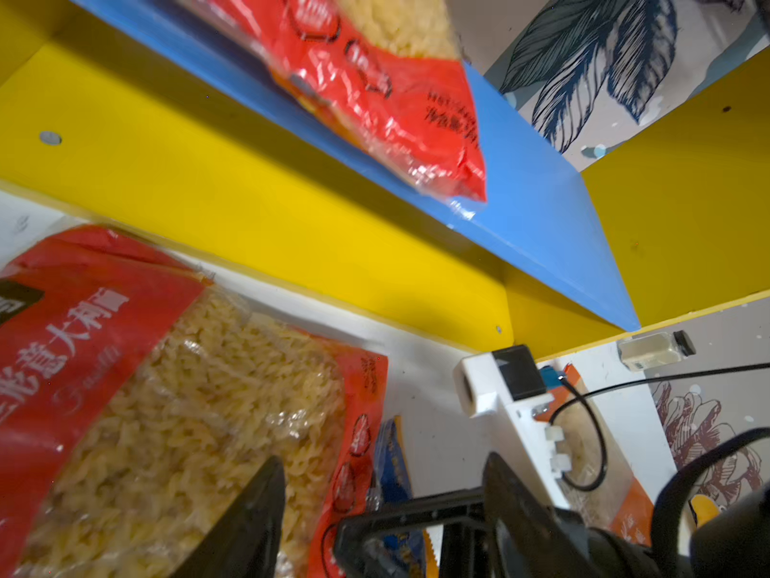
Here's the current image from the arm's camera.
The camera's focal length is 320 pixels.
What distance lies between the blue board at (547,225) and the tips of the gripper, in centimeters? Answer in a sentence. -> Measured at the fingertips, my distance to the blue board at (547,225) is 23.4 cm.
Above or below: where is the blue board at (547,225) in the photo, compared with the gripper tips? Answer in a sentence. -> In the photo, the blue board at (547,225) is above the gripper tips.
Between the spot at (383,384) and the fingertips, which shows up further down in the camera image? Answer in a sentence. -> In the camera image, the fingertips appear further down.
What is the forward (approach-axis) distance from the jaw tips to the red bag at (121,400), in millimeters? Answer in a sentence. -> The gripper's remaining advance to be level with the red bag at (121,400) is 32 mm.
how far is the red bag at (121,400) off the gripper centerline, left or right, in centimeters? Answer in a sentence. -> Measured left/right from the fingertips, the red bag at (121,400) sits 10.3 cm left.
